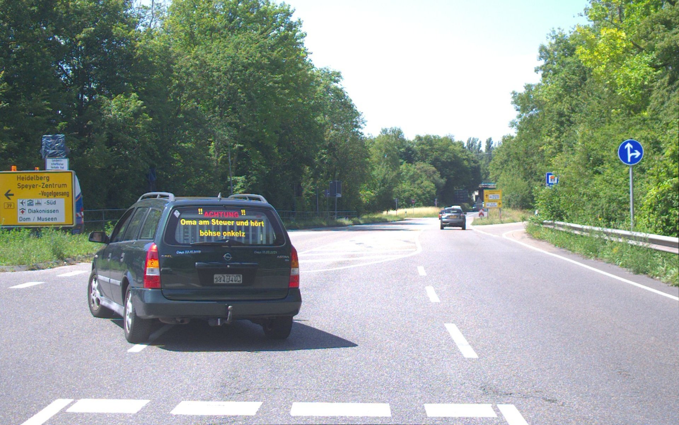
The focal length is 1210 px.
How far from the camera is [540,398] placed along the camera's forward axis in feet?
29.7

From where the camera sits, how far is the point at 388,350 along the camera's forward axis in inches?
462

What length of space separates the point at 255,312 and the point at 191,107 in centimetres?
6014

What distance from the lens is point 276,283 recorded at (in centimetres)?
1151

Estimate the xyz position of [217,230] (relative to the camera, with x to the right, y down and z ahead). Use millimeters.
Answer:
(-1152, 211, 11650)

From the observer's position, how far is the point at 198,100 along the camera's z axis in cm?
7117

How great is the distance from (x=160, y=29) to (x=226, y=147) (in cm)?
1045

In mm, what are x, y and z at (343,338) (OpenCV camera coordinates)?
(68, 1344, 12638)

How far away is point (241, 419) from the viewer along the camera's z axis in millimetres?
8174

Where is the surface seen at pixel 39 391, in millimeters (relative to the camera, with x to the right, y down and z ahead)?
(-2255, 1378, 9182)

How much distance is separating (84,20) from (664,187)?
112 feet

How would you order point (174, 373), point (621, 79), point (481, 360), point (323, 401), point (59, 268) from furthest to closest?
1. point (621, 79)
2. point (59, 268)
3. point (481, 360)
4. point (174, 373)
5. point (323, 401)

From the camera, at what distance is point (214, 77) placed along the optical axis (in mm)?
73573

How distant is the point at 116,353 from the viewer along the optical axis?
448 inches

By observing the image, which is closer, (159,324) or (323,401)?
(323,401)

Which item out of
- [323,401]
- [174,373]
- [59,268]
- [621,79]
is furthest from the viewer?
[621,79]

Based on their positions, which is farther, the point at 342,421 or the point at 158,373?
the point at 158,373

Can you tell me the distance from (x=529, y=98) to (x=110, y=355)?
57371 mm

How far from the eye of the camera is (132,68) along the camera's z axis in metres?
61.8

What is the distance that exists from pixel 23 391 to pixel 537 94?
194ft

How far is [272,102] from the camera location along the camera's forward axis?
250 feet

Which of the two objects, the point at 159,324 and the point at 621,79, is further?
the point at 621,79

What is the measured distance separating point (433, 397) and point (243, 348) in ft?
10.2
